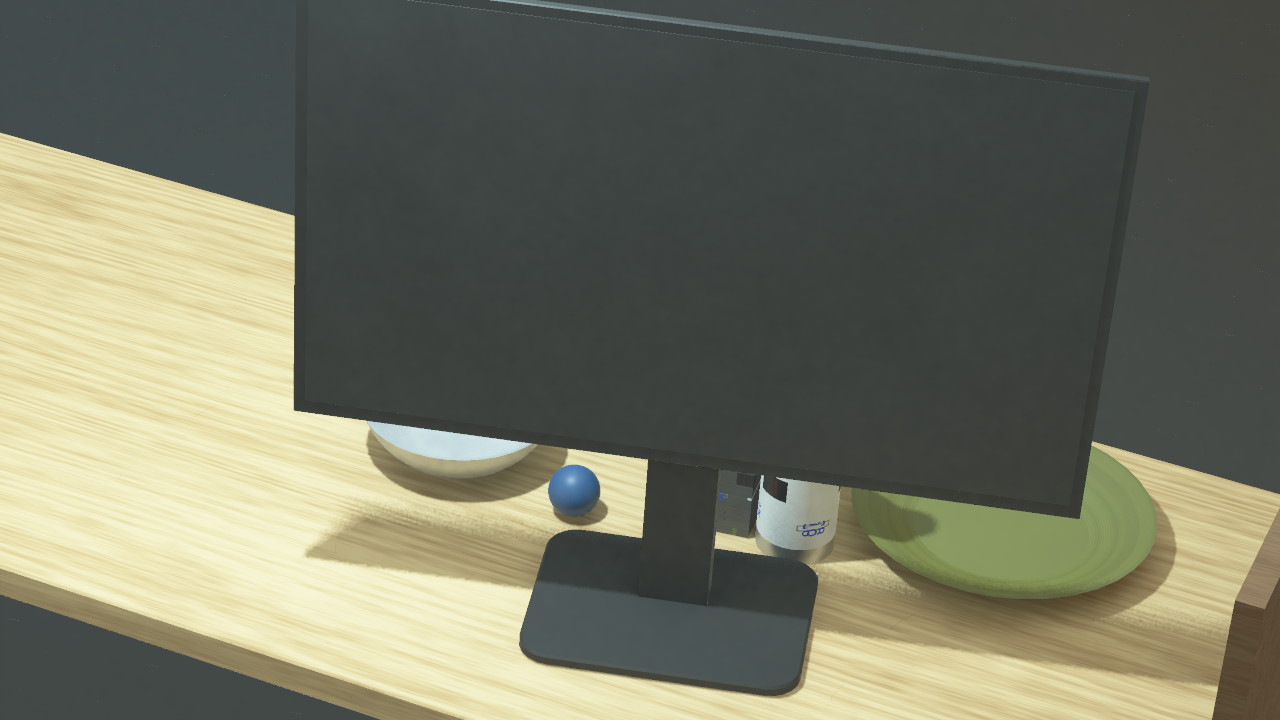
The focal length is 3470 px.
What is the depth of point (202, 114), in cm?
466.6
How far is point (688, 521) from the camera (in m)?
2.684
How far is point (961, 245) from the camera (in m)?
2.503
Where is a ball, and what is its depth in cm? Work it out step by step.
Location: (574, 490)
Edge pixels: (555, 472), (592, 509)
Apparent span = √((592 − 555)² + (509 − 472)²) = 52 px
True span ≈ 4.2 cm
Depth = focal length × true span / apparent span = 3470 × 4.2 / 52 = 280.3 cm
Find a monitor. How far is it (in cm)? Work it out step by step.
Location: (705, 282)
Edge pixels: (294, 303), (1097, 404)
Apparent span = √((1097 − 294)² + (404 − 303)²) = 809 px
True span ≈ 60.6 cm
Depth = focal length × true span / apparent span = 3470 × 60.6 / 809 = 259.9 cm
